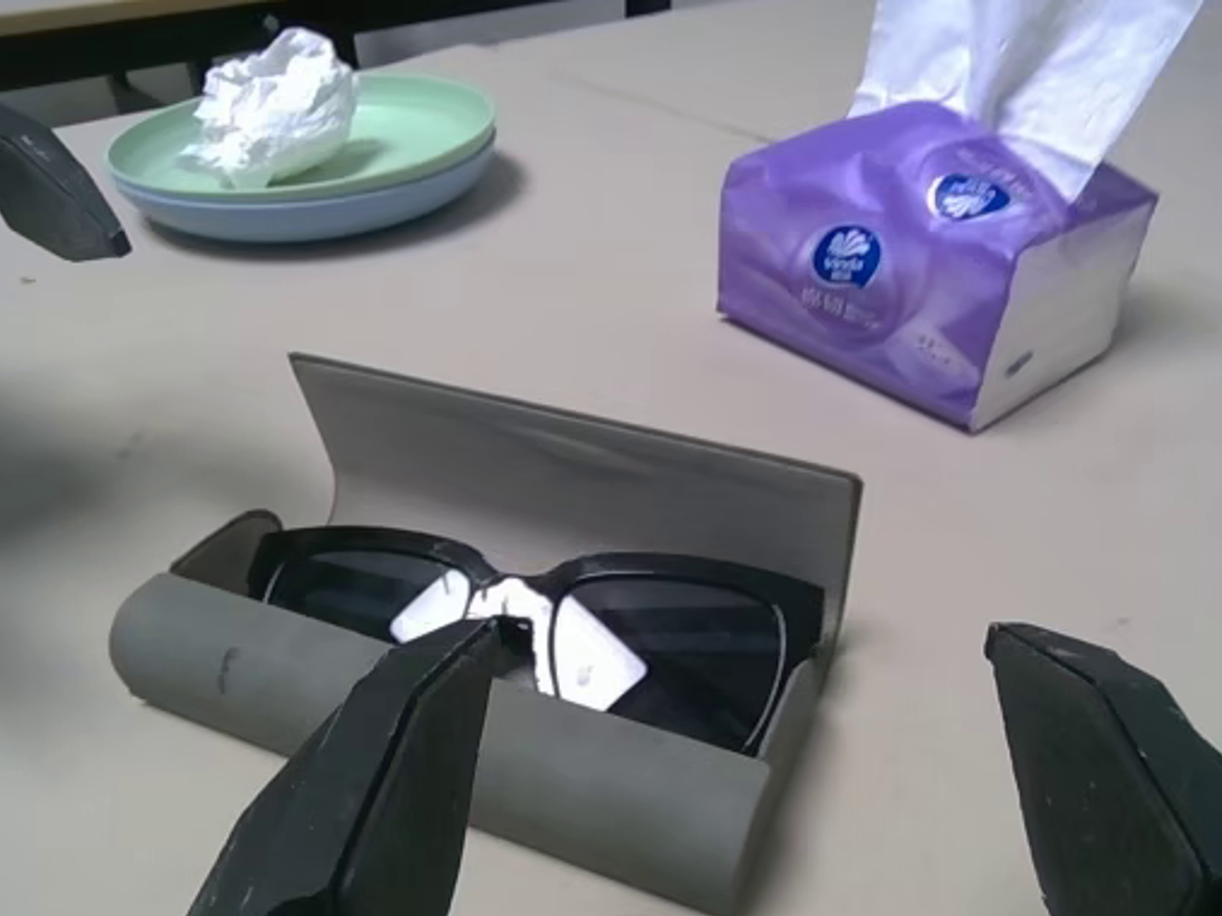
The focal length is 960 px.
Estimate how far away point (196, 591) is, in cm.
21.9
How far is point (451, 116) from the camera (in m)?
0.528
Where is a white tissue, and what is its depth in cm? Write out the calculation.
Pixel: (1052, 73)
Endpoints: (856, 100), (1141, 100)
Size in pixels = 1141 - 856 = 285 px
Physical size: about 9.5 cm
Depth = focal length * physical size / size in pixels = 960 * 9.5 / 285 = 32.0 cm
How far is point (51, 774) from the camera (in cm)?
20.8
